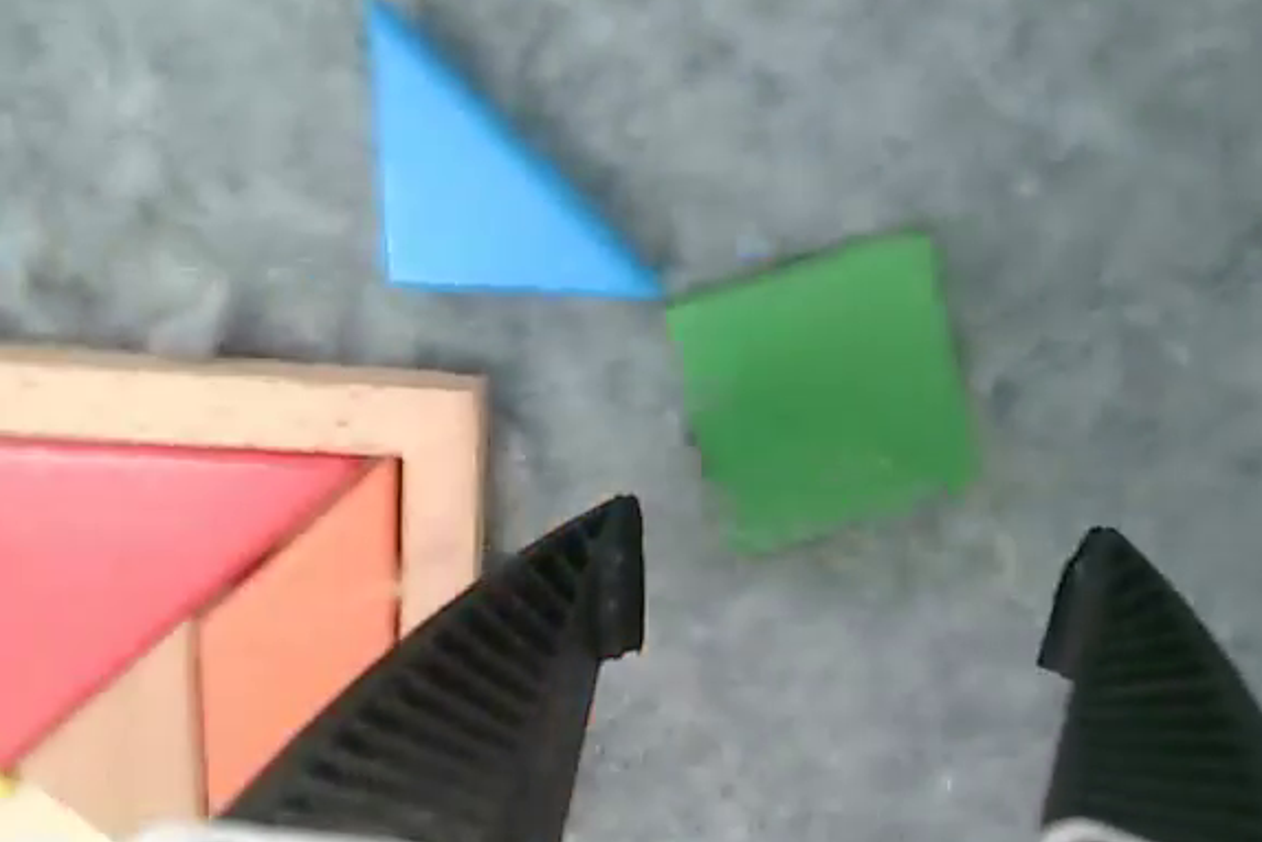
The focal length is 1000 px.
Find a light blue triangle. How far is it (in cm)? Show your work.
Pixel: (471, 203)
Endpoints: (386, 275), (522, 140)
Size in pixels = √((522 - 386)² + (275 - 140)²) = 192 px
True size ≈ 2.6 cm
Distance from the camera = focal length × true size / size in pixels = 1000 × 2.6 / 192 = 13.5 cm
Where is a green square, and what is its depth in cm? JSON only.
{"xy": [823, 385], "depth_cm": 14.1}
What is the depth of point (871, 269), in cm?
13.8
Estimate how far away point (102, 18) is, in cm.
12.9
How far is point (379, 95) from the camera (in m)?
0.129
